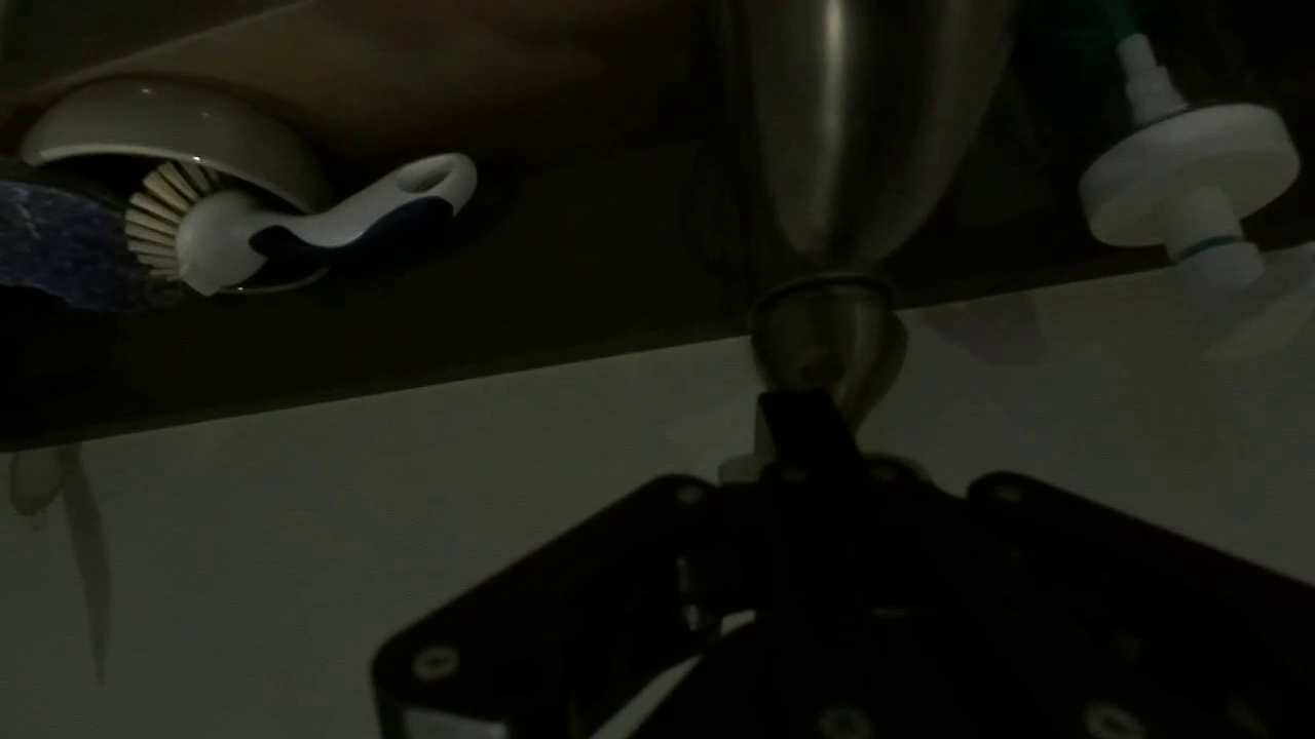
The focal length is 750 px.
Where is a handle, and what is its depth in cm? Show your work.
Location: (413, 201)
Opposite edges: (269, 258), (476, 175)
Size in the image = sqrt((476 - 269)^2 + (258 - 175)^2) = 223 px
Actual size: about 10.8 cm
Distance from the camera = focal length * actual size / size in the image = 750 * 10.8 / 223 = 36.3 cm
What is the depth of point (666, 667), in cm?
11.7
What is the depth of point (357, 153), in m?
0.38
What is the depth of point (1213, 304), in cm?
22.4
